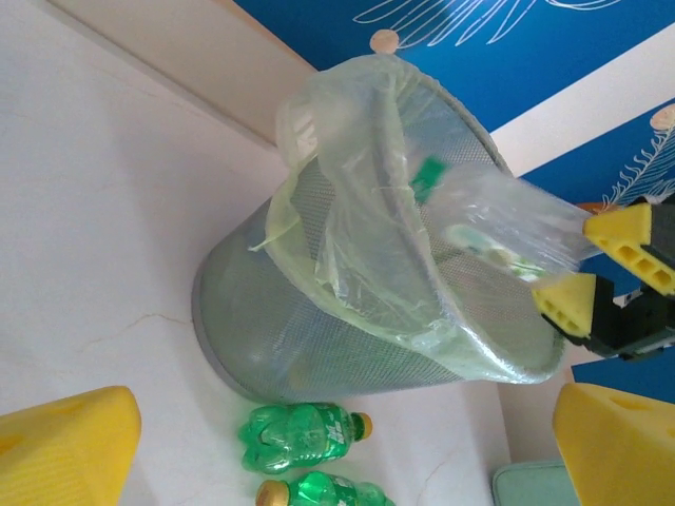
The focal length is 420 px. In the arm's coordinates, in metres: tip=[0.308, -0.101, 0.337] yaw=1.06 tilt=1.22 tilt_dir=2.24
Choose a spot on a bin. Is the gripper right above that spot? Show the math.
Bin: at (348, 317)
Spot straight below the gripper: (11, 494)
Gap right in the image ≈ 0.111 m
Gap up in the image ≈ 0.096 m
Image right, in the arm's axes = (cos(yaw), sin(yaw)) = (cos(1.06), sin(1.06)) = (0.489, 0.872)
Image up, in the arm's axes = (-sin(yaw), cos(yaw)) = (-0.872, 0.489)
Move = gap right × image right + gap up × image up = 0.111 × (0.489, 0.872) + 0.096 × (-0.872, 0.489) = (-0.029, 0.144) m
Goal = tip + move = (0.308, -0.101) + (-0.029, 0.144) = (0.279, 0.043) m
Distance to move = √((-0.029)² + 0.144²) = 0.147 m
Lined up (within 0.02 m)? 0.147 ≥ 0.02, so no
